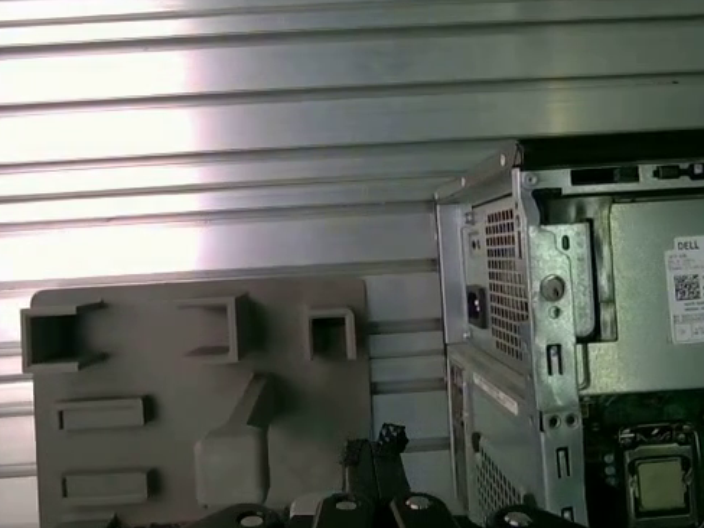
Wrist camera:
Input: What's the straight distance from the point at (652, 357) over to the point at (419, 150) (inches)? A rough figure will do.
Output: roughly 8 in
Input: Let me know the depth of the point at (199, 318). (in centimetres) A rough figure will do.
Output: roughly 37 cm
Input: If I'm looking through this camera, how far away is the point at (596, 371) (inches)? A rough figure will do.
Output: roughly 9 in
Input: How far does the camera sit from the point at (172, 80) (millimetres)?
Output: roughly 375 mm
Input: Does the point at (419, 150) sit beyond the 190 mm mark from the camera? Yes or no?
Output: yes
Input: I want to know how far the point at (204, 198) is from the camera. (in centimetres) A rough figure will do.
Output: roughly 38 cm
